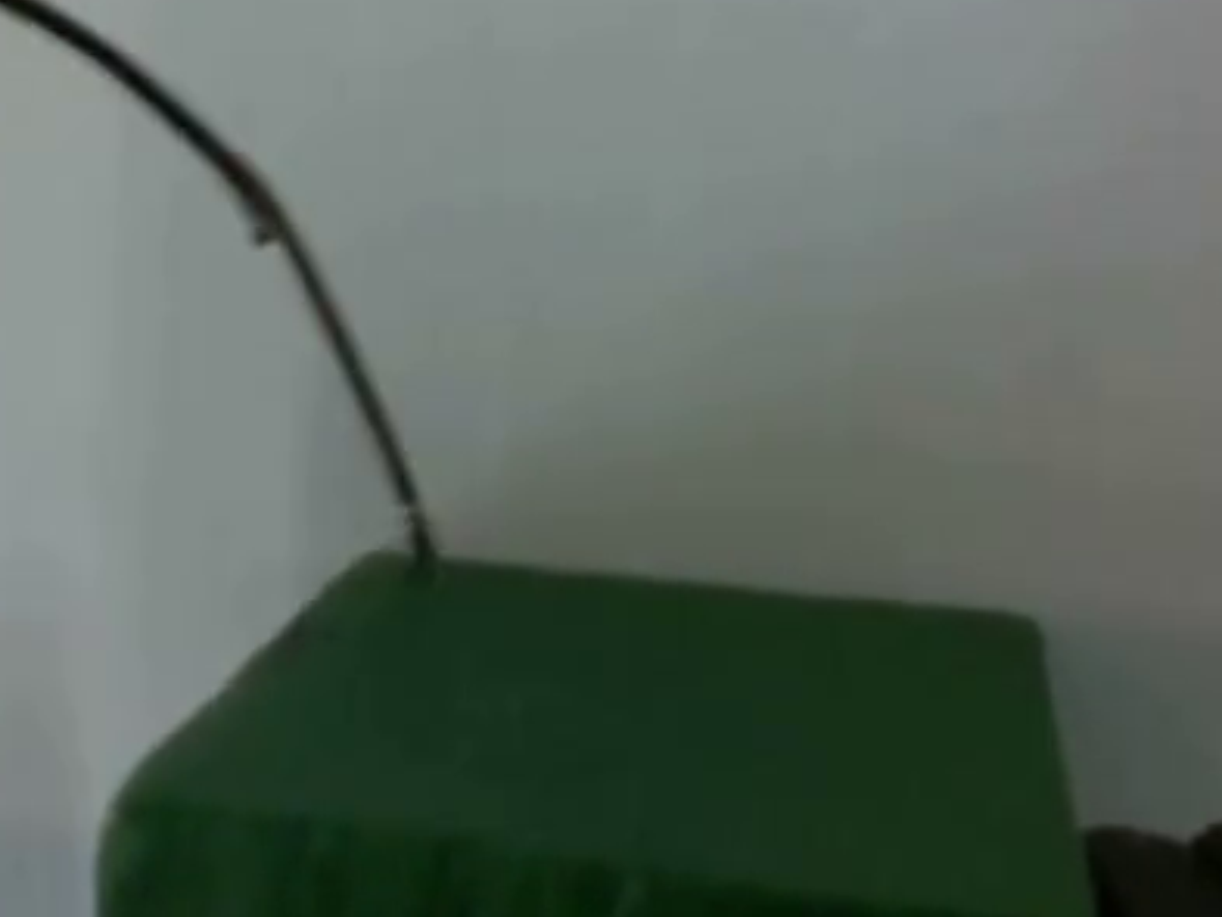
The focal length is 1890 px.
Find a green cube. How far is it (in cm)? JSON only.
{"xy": [548, 859], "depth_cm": 9.4}
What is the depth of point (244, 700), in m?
0.115
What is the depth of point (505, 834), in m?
0.095
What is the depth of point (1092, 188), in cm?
13.0
